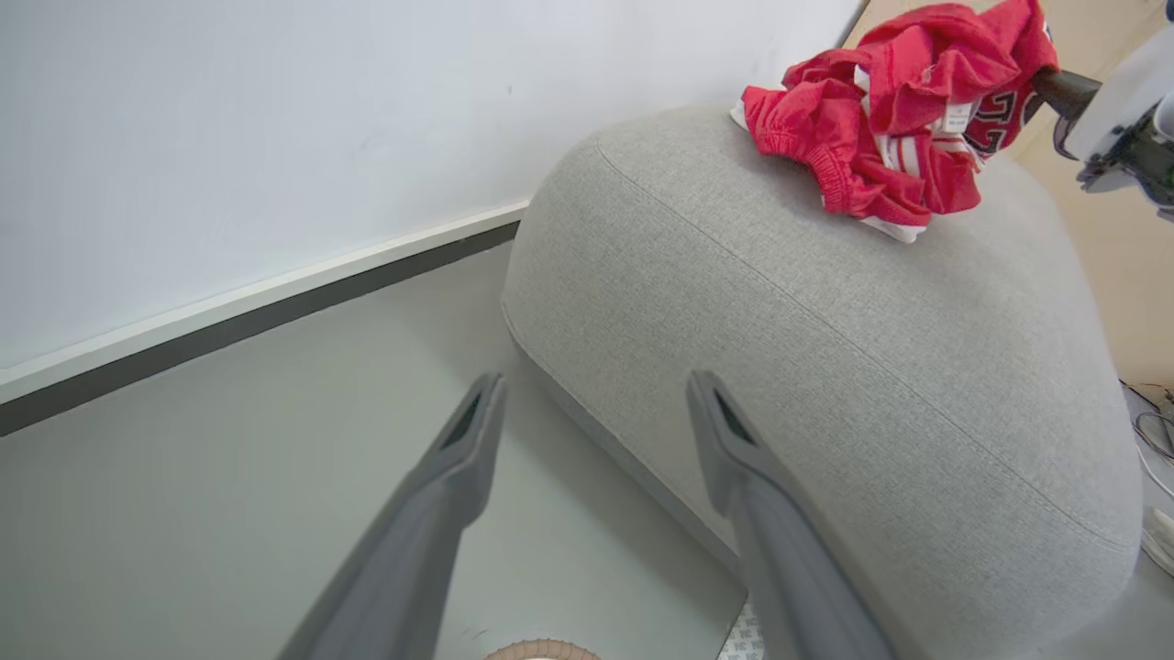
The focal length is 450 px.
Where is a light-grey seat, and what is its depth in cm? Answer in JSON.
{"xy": [825, 366], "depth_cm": 31.4}
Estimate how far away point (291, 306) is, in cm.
53.6
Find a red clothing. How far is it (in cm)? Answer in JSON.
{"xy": [893, 118], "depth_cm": 31.8}
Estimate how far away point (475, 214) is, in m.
0.686
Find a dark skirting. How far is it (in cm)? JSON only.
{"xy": [233, 330], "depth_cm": 49.7}
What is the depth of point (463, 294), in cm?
67.3
